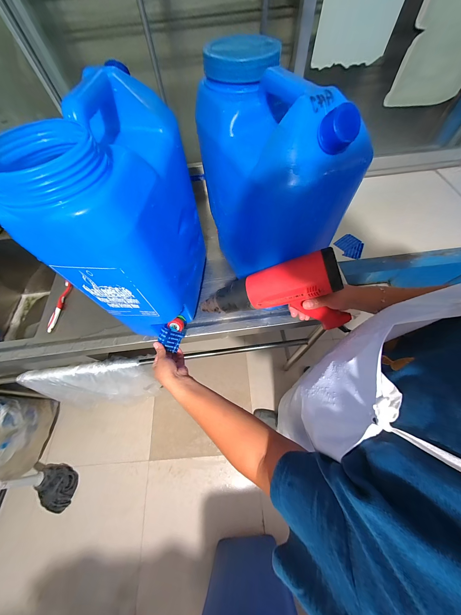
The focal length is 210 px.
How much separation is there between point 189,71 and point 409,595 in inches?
46.87

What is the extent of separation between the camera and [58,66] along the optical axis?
593 mm

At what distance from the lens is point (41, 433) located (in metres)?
1.191

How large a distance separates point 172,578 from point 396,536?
126.0cm

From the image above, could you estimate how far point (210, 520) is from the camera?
1001mm

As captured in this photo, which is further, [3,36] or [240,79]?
[3,36]

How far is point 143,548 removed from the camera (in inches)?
35.70

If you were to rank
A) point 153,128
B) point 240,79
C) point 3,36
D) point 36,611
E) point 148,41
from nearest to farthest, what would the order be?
1. point 240,79
2. point 153,128
3. point 148,41
4. point 3,36
5. point 36,611

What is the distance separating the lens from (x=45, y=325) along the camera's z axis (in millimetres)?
607

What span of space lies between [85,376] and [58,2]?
1.184 m

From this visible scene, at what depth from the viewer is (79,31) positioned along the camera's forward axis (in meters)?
0.647

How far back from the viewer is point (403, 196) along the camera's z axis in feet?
2.789

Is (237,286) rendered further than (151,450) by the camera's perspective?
No

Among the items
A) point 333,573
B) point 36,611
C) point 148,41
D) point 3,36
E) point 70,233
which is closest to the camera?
point 333,573

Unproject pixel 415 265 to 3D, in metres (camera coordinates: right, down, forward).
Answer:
(0.669, -0.153, 0.749)

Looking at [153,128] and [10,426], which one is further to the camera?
[10,426]

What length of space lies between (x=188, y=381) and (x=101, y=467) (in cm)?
122.6

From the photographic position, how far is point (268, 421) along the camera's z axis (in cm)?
115.2

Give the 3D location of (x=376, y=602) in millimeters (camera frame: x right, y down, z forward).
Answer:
(89, 179, 127)

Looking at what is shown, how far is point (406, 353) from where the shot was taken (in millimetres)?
223

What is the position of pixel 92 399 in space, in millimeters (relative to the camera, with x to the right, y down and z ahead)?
(-679, 454, 1025)

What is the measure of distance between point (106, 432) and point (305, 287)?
1512 mm

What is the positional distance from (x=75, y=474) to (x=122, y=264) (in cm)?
149.6
